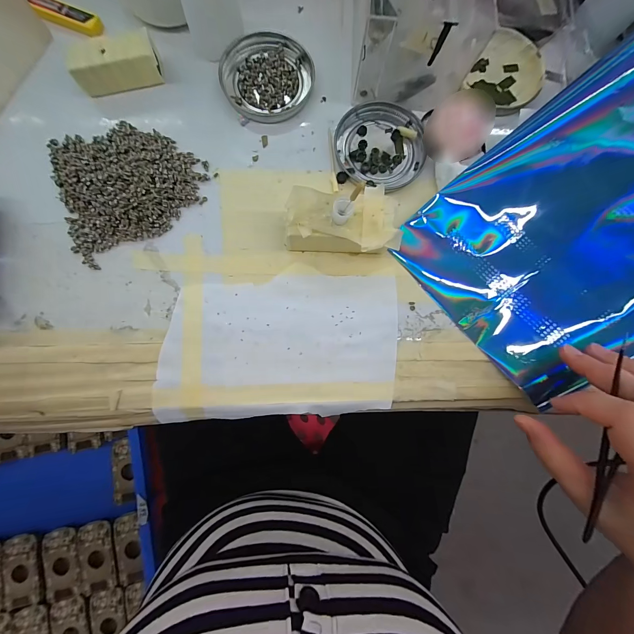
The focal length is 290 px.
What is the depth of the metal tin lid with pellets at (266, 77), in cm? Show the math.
Edges: (218, 77), (315, 77)
Physical size: about 8.4 cm
Size in pixels = 315 - 218 = 97 px
Depth = focal length * physical size / size in pixels = 290 * 8.4 / 97 = 25.1 cm
